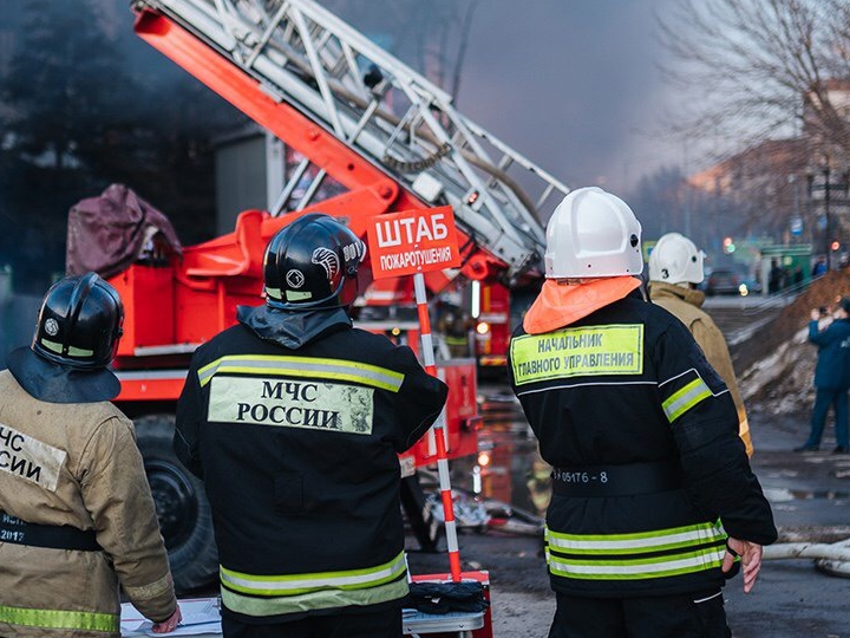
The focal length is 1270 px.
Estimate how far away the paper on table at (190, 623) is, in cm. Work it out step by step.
Opposite edges: (119, 620), (220, 615)
Physical size: about 32.2 cm
Size in the image = sqrt((220 - 119)^2 + (620 - 615)^2) = 101 px
Distance from the camera = focal length * physical size / size in the image = 1270 * 32.2 / 101 = 404.9 cm
